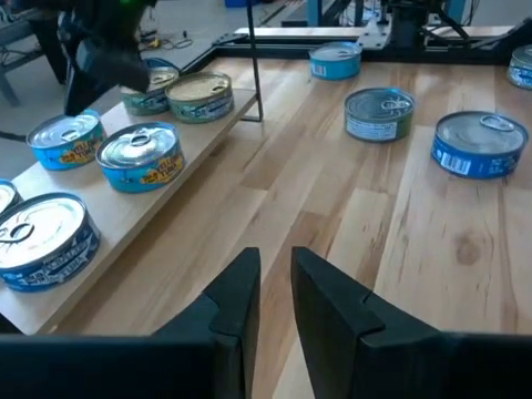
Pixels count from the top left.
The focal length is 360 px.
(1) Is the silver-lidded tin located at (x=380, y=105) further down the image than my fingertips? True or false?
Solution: False.
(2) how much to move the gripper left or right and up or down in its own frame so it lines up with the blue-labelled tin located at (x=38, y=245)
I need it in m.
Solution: To line the gripper up with the blue-labelled tin located at (x=38, y=245) in its own frame, it should move 0.170 m to the left and 0.069 m down.
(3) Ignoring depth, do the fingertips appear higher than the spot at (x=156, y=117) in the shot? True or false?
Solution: False.
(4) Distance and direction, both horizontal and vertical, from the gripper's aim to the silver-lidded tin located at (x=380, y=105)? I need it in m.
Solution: Jog 0.157 m to the right and 0.017 m up.
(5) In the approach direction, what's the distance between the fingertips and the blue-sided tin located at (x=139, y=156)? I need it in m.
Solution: 0.247 m or so.
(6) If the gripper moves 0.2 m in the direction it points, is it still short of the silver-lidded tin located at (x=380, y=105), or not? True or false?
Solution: true
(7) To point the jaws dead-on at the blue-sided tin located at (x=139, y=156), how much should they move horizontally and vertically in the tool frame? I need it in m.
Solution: In the gripper's own frame, pointing the fingers straight at the blue-sided tin located at (x=139, y=156) calls for a shift of 0.115 m to the left and 0.022 m down.
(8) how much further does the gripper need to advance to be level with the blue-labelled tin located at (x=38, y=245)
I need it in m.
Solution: Estimated 0.149 m.
